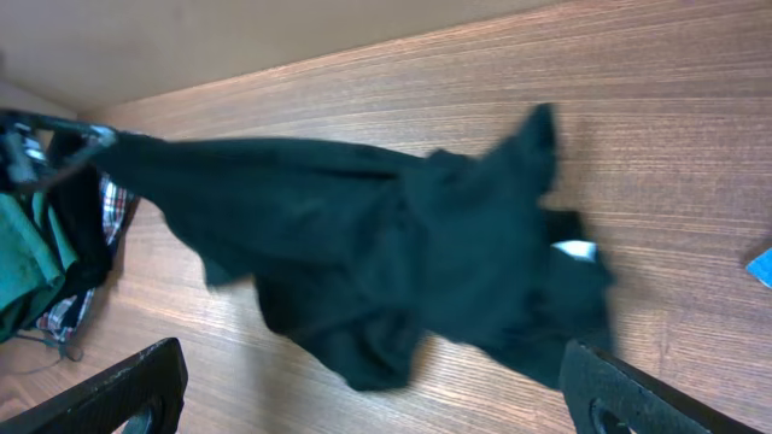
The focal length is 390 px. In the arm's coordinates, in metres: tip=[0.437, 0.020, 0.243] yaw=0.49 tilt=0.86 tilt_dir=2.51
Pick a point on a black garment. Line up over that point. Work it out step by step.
Black garment: at (390, 241)
Spot straight below the gripper: (523, 352)
Offset right in the image ≈ -0.107 m
Offset up in the image ≈ 0.097 m
Image right, in the arm's axes = (cos(yaw), sin(yaw)) = (cos(0.49), sin(0.49)) = (0.882, 0.471)
Image up, in the arm's axes = (-sin(yaw), cos(yaw)) = (-0.471, 0.882)
Move = offset right · image right + offset up · image up = -0.107 · (0.882, 0.471) + 0.097 · (-0.471, 0.882) = (-0.140, 0.035) m
Goal = tip + move = (0.437, 0.020) + (-0.140, 0.035) = (0.297, 0.055) m
Length of the move = √((-0.140)² + 0.035²) = 0.144 m
Lined up before moving (within 0.02 m)? 0.144 ≥ 0.02, so no
